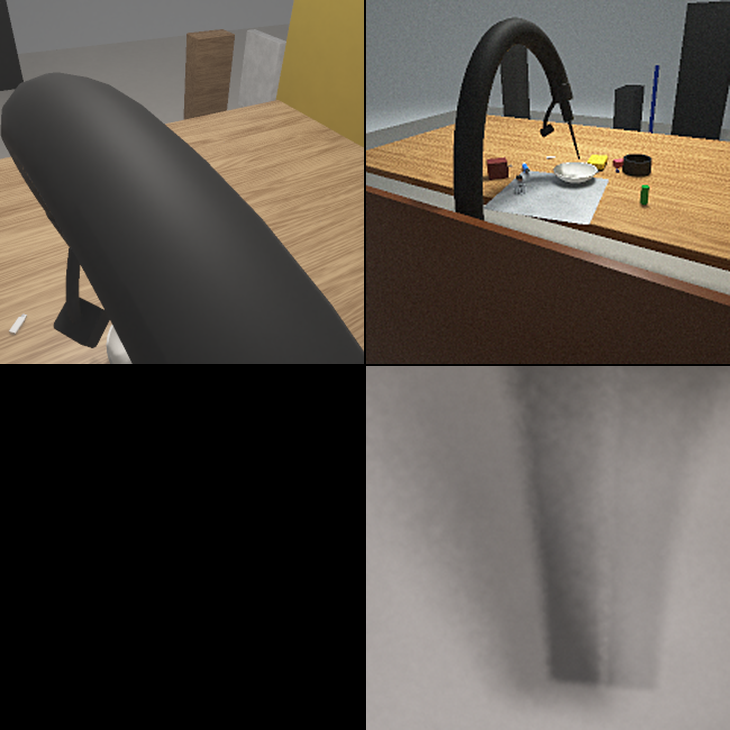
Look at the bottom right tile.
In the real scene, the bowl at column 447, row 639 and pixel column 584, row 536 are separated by 26 mm, point to point.
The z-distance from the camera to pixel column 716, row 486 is 138 mm.
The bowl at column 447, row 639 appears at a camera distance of 159 mm.
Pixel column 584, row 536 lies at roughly 150 mm from the camera.
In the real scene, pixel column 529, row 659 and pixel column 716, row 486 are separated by 39 mm, point to point.
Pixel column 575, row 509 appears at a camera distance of 148 mm.
